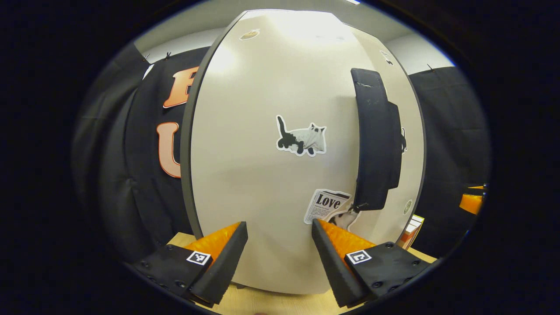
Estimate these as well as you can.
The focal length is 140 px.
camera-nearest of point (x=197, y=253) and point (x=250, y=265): Point (x=197, y=253).
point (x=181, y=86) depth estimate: 52.3 centimeters.
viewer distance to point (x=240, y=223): 14.2 centimeters.
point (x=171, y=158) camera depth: 56.2 centimeters.
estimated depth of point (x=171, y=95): 51.5 centimeters.
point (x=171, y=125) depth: 54.0 centimeters.
